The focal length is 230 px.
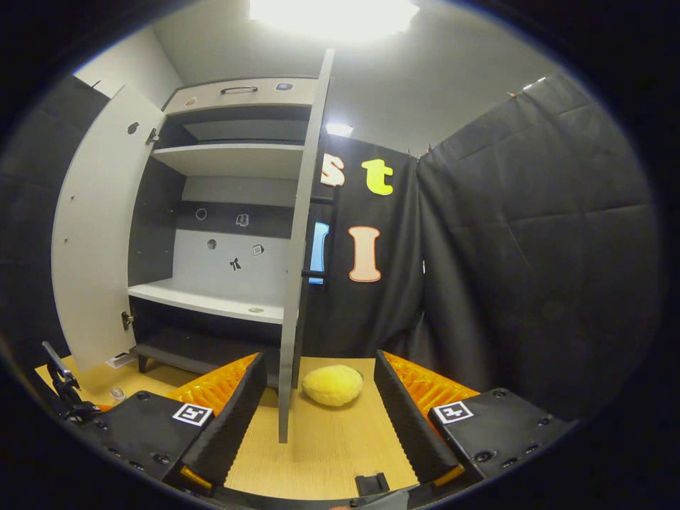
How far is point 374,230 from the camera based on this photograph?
115.5 cm

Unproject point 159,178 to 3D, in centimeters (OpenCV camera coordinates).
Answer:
(-54.5, -27.6, 49.2)

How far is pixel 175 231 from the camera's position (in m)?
0.660

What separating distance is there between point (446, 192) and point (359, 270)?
0.624 metres

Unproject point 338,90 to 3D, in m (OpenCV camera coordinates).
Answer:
(0.032, -1.680, 1.529)

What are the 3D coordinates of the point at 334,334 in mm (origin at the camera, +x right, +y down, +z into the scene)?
(-20, 443, 1050)

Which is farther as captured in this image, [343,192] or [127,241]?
[343,192]

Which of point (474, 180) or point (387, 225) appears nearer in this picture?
point (474, 180)

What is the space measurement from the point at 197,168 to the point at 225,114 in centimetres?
21.8

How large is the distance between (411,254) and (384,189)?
44.0 cm

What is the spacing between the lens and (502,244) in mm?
636

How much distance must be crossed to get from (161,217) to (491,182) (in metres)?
1.181

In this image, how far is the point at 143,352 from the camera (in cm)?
39.9

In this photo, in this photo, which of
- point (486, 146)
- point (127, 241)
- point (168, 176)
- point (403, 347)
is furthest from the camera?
point (403, 347)

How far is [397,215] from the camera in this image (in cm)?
120.7

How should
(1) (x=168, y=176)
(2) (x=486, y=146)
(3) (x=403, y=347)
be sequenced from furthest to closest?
(3) (x=403, y=347)
(2) (x=486, y=146)
(1) (x=168, y=176)

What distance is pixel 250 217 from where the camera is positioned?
0.728 metres

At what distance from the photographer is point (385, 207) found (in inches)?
47.20

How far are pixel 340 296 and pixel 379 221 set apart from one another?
19.05 inches

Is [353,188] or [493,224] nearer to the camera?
[493,224]

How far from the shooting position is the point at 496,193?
661mm

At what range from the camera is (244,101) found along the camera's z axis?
1.423ft

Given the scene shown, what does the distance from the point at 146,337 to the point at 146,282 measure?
207 millimetres
